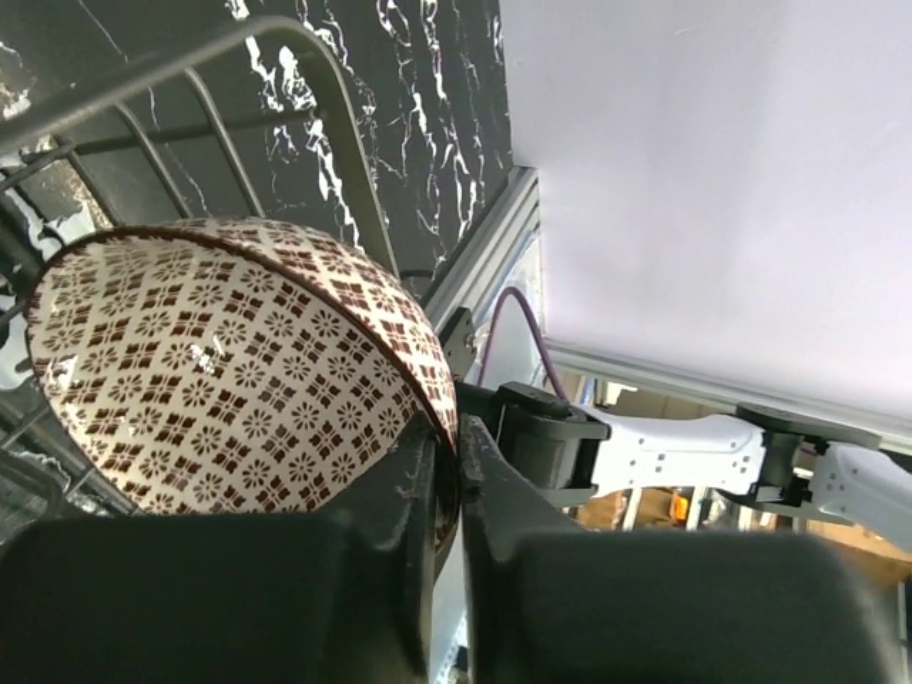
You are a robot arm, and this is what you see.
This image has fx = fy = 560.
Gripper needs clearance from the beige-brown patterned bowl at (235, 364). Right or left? Right.
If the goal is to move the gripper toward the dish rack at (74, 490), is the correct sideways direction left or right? Left.
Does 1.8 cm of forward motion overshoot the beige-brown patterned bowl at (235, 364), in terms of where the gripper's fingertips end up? No.
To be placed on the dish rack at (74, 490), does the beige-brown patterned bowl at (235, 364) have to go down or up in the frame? Down.
